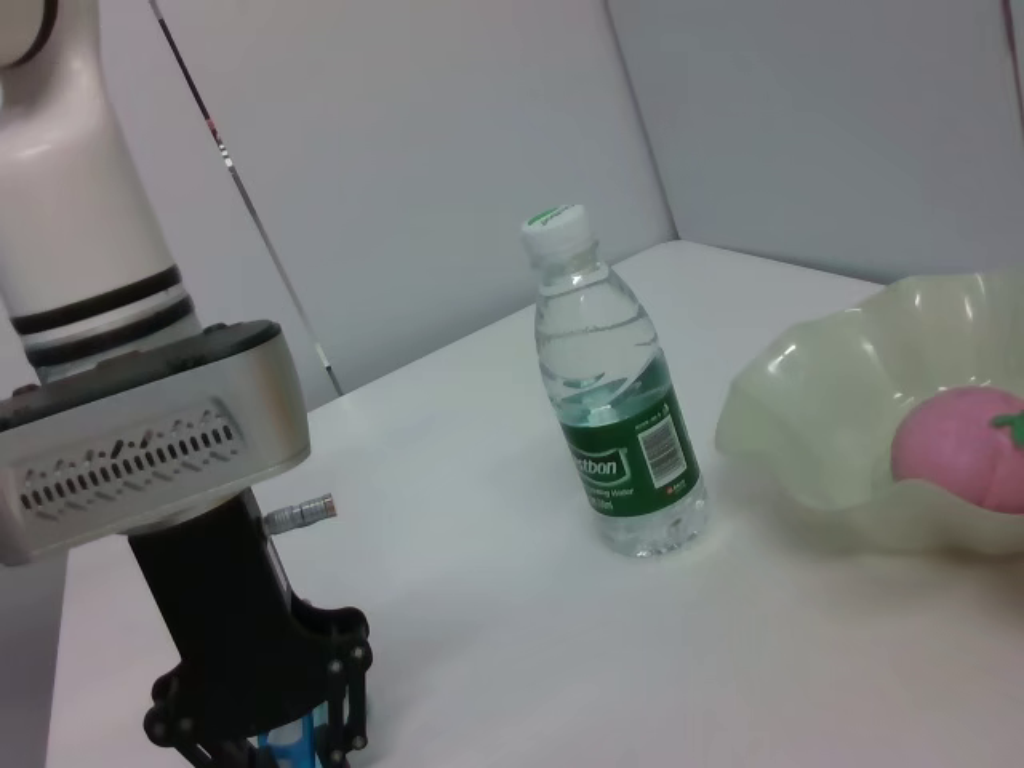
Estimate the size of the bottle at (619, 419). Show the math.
Real size ≈ 18.3 cm
Edge pixels: (550, 210), (664, 553)
Size in pixels = sqrt((664 - 550)^2 + (553 - 210)^2) = 361 px
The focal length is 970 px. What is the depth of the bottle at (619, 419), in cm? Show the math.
Distance = focal length * real size / size in pixels = 970 * 18.3 / 361 = 49.2 cm
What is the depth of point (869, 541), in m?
0.44
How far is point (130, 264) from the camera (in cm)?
33.5
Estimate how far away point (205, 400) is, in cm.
31.4
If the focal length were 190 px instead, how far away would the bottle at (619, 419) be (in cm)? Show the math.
Distance = focal length * real size / size in pixels = 190 * 18.3 / 361 = 9.6 cm
